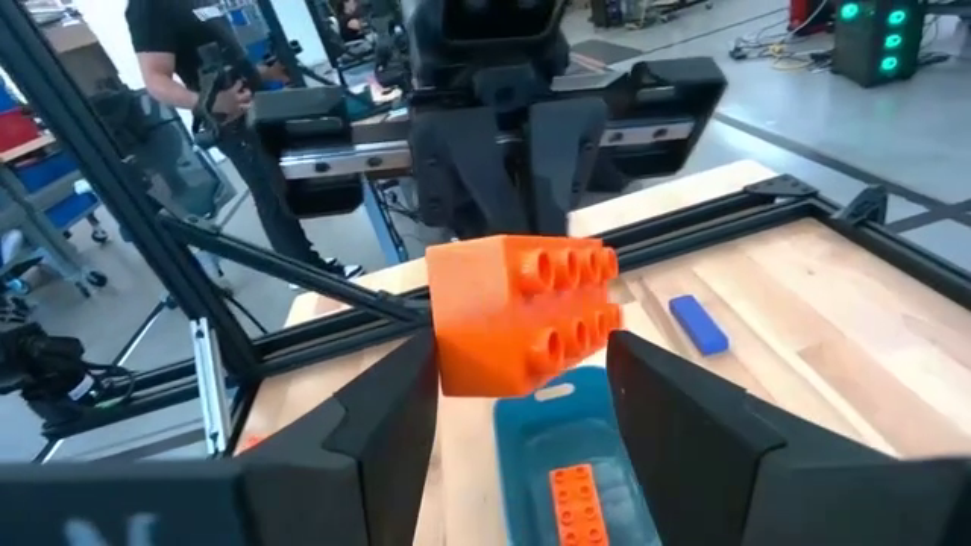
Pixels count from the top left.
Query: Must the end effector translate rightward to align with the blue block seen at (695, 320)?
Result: Yep.
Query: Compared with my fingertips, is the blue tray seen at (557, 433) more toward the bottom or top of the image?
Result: The blue tray seen at (557, 433) is closer to the bottom edge than the fingertips.
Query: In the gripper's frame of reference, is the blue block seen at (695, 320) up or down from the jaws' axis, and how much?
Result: The up/down move of the end effector in its own frame that lines it up with the blue block seen at (695, 320) is 16.1 centimeters down.
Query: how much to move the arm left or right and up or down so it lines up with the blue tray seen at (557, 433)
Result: The move is 5.2 centimeters to the right and 22.4 centimeters down.
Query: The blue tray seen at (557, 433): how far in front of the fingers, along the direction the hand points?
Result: Roughly 24.5 centimeters.
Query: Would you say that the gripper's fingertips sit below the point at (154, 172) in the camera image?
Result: Yep.
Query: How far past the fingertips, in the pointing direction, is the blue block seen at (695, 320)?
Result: Something like 33.3 centimeters.
